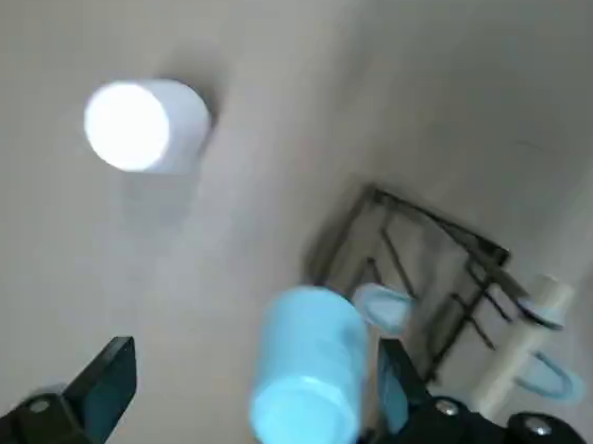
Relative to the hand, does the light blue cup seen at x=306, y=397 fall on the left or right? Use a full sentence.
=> To center on the light blue cup seen at x=306, y=397, the arm must translate right.
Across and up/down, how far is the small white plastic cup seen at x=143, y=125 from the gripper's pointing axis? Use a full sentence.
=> To center the small white plastic cup seen at x=143, y=125 on the tool axis, the gripper moves 8.3 cm left and 9.2 cm up.
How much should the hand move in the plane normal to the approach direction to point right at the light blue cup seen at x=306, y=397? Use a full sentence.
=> In gripper coordinates, pointing the fingers straight at the light blue cup seen at x=306, y=397 calls for a shift of 2.0 cm right and 4.9 cm down.
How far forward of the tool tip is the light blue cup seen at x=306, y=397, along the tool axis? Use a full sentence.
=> The approach depth from the fingertips to the light blue cup seen at x=306, y=397 is about 4.5 cm.
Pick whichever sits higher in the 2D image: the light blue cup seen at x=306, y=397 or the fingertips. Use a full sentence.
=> The fingertips are higher in the 2D image.
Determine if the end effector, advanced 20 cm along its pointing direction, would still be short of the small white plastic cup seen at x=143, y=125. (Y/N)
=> N
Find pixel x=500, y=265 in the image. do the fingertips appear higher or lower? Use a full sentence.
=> In the image, the fingertips appear lower than pixel x=500, y=265.
